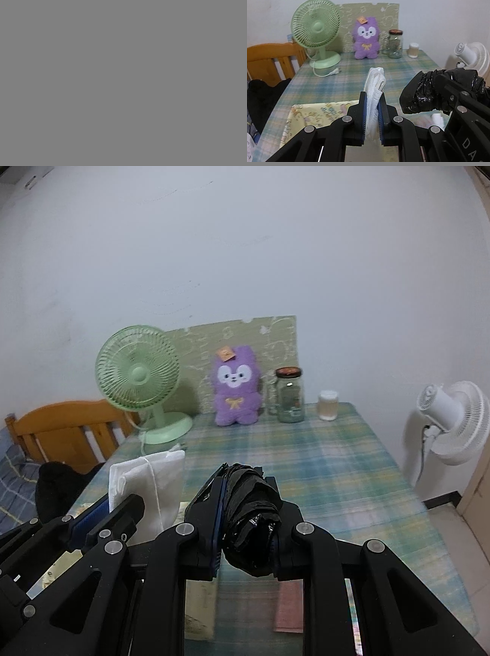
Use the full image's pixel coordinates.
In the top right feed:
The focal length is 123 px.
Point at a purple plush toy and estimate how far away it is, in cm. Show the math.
Location: (366, 39)
Edge pixels: (365, 18), (367, 58)
Size in the image = √((367 - 365)² + (58 - 18)²) = 40 px
Actual size ≈ 20.9 cm
Distance = focal length · actual size / size in the image = 123 · 20.9 / 40 = 64.3 cm
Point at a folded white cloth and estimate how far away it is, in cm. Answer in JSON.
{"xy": [374, 85], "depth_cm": 11.3}
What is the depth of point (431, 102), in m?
0.134
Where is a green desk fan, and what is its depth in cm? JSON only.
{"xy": [316, 31], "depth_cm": 43.4}
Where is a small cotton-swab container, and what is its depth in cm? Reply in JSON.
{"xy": [413, 50], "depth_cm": 61.9}
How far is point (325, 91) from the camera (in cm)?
41.5
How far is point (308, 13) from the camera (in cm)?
40.0
